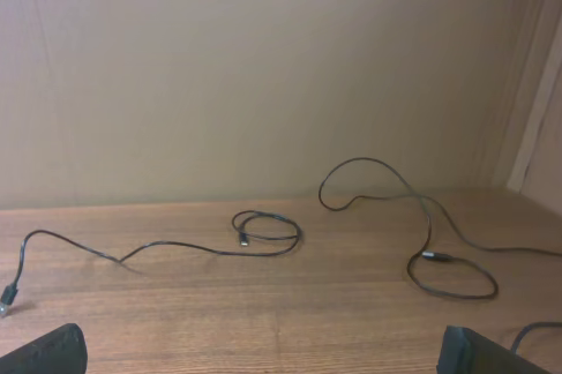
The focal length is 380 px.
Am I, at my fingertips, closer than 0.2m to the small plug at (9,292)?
No.
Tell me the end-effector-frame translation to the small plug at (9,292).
Left 0.268m, down 0.167m, forward 0.236m.
